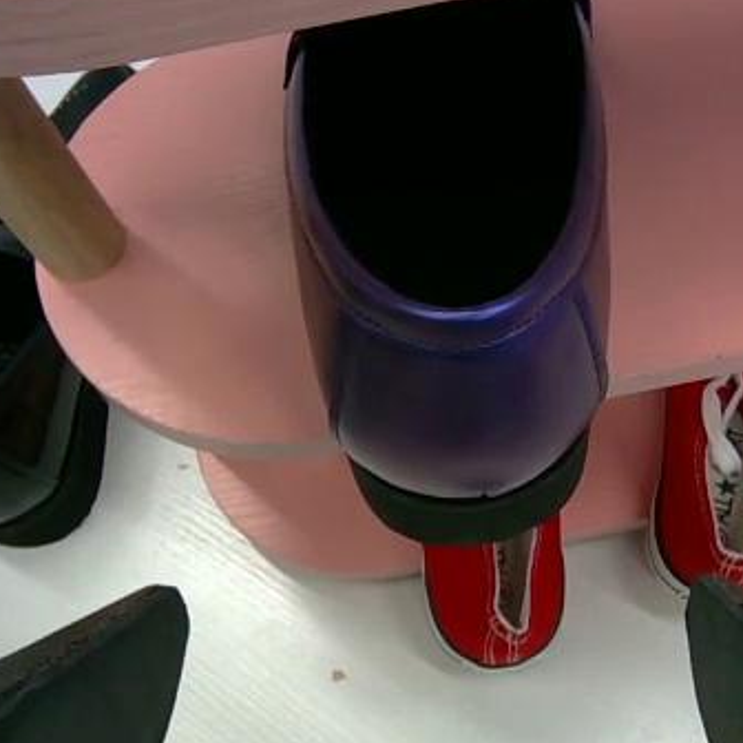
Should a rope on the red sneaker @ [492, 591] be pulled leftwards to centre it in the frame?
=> Yes
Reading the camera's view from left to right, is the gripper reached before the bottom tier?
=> No
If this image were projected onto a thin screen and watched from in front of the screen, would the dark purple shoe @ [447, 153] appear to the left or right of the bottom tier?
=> Right
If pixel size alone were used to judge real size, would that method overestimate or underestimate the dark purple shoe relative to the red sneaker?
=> Overestimate
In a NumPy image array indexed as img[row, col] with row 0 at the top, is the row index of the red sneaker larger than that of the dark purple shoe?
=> Yes
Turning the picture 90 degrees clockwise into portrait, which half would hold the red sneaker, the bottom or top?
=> Bottom
